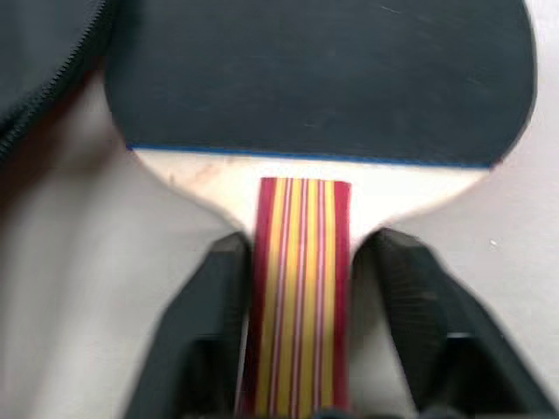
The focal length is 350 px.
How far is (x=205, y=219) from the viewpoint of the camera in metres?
0.112

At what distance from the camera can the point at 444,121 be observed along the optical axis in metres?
0.105

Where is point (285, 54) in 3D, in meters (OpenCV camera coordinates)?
(0.003, -0.051, 0.113)

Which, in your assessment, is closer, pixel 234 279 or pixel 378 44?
pixel 234 279

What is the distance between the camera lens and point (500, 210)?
11.3cm

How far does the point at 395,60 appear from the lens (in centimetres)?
11.2

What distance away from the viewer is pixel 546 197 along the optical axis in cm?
11.4

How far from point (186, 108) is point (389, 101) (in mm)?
64

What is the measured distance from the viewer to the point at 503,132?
106mm

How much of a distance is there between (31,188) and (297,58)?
98 mm

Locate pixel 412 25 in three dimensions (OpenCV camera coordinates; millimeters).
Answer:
(46, -62, 115)

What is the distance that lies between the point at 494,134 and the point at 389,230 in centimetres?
4.9

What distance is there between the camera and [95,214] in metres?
0.113

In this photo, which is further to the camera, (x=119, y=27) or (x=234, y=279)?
(x=119, y=27)

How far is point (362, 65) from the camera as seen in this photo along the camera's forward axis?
0.365 ft

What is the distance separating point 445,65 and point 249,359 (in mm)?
107

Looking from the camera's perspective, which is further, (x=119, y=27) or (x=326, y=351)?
(x=119, y=27)

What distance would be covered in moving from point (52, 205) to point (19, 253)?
0.018m

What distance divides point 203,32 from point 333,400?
114 millimetres

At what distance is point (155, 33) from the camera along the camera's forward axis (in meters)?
0.115

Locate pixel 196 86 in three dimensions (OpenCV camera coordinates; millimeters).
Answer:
(-25, -39, 109)
